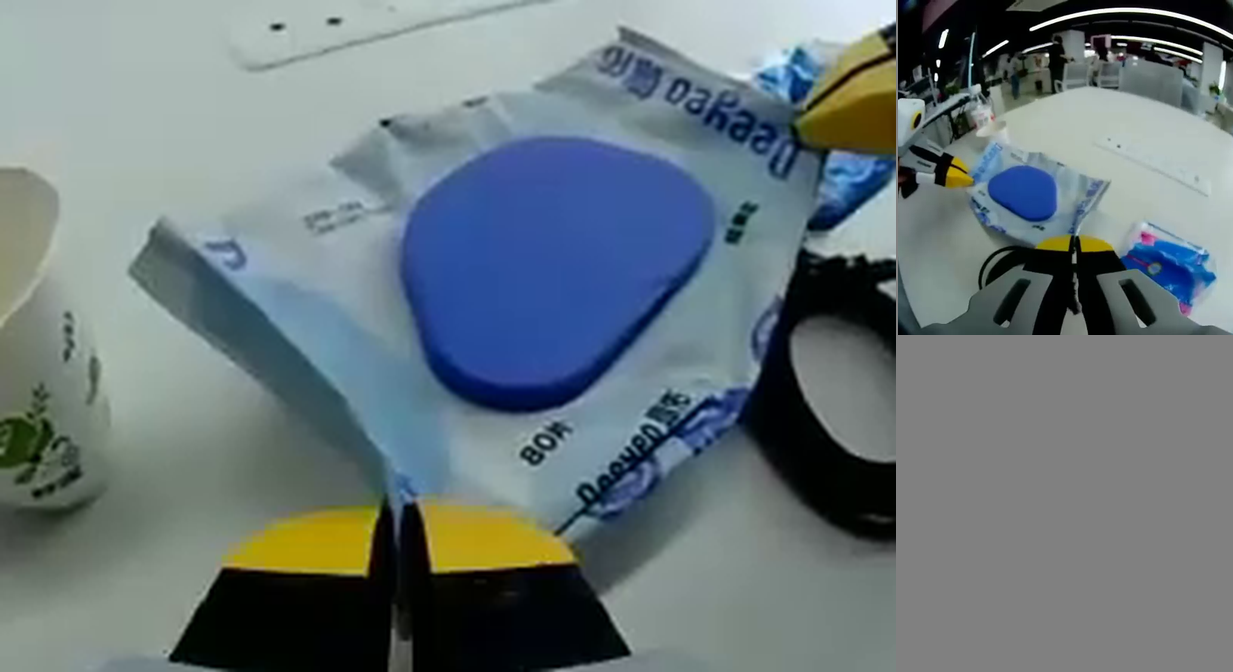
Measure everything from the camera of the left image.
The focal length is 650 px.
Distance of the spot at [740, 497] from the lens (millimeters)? It's roughly 188 mm from the lens.
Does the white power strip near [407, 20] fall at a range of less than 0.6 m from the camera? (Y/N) Y.
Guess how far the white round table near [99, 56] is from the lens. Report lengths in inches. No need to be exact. The white round table near [99, 56] sits about 12 in away.
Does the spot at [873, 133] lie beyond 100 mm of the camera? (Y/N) Y.
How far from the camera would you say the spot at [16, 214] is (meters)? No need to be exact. That's 0.14 m.
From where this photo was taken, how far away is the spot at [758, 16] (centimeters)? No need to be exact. 40 cm, roughly.
